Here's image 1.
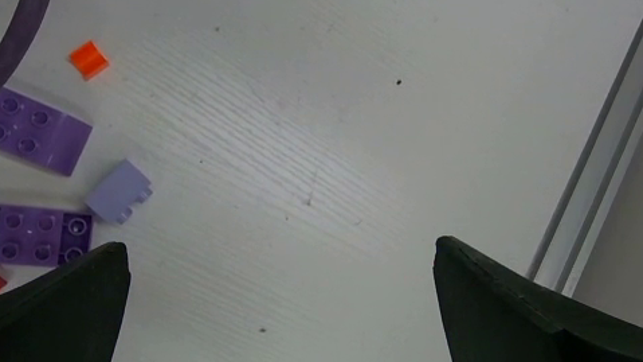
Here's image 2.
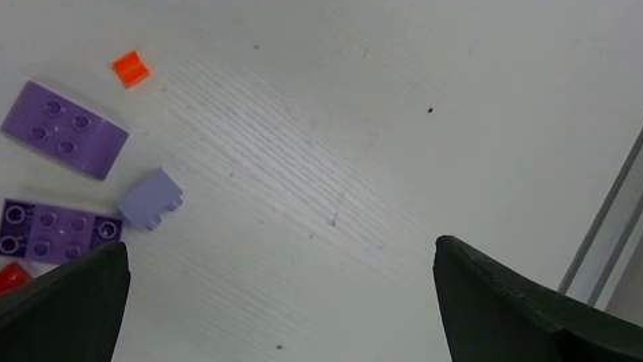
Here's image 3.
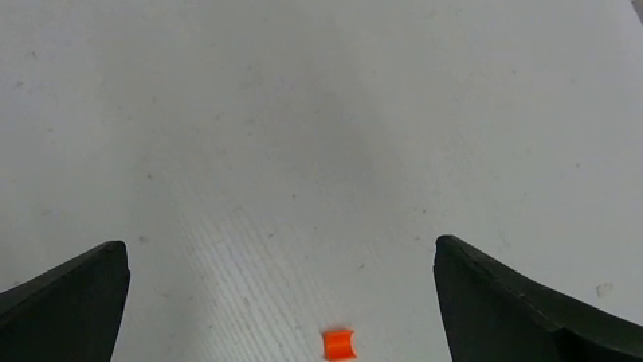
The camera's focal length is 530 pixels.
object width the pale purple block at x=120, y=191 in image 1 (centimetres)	2.2
